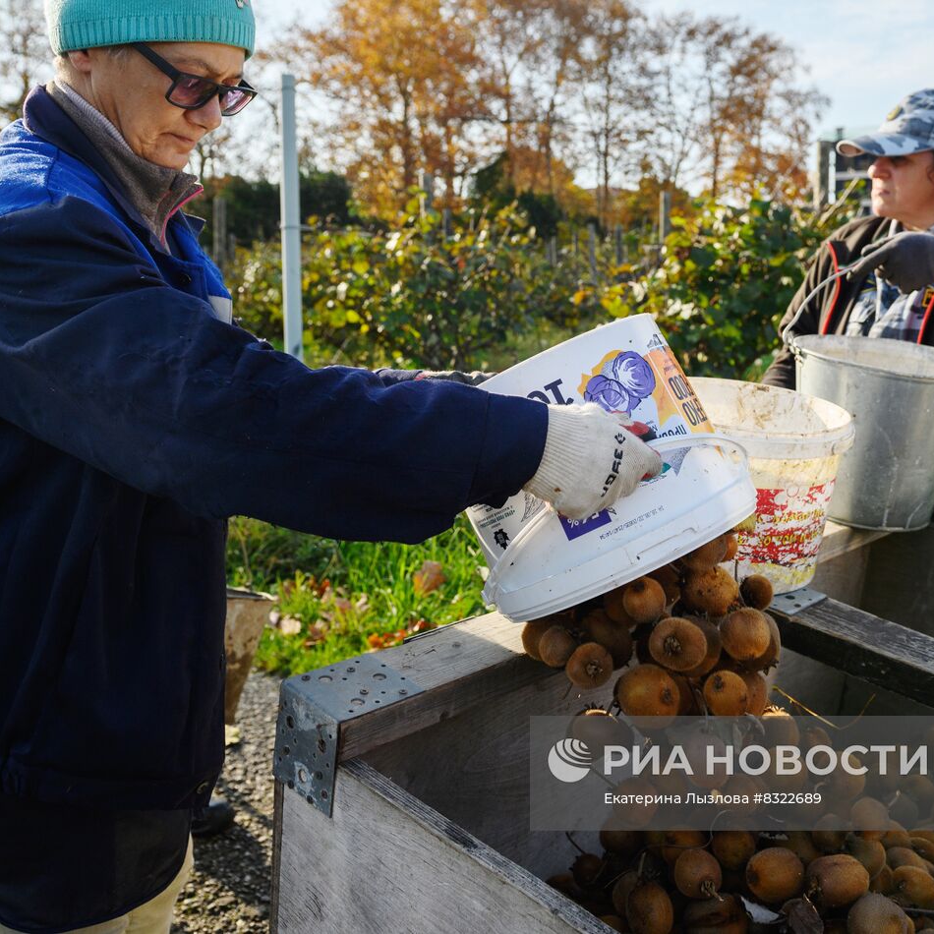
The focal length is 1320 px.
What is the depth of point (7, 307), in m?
1.142
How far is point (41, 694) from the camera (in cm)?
128.7
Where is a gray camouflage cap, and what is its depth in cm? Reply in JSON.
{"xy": [926, 128], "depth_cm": 230.9}
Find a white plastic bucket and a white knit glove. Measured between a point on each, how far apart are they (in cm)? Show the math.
White plastic bucket: pixel (639, 519), depth ≈ 131.6 cm
White knit glove: pixel (589, 461), depth ≈ 124.2 cm
Offset in the image plane ≈ 7.8 cm
Depth offset = 131.6 - 124.2 = 7.4 cm
Distance = √(offset in the image plane² + depth offset²) = √(7.8² + 7.4²) = 10.8 cm
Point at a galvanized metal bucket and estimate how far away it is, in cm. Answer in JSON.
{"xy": [891, 423], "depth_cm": 191.1}
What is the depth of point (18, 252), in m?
1.147
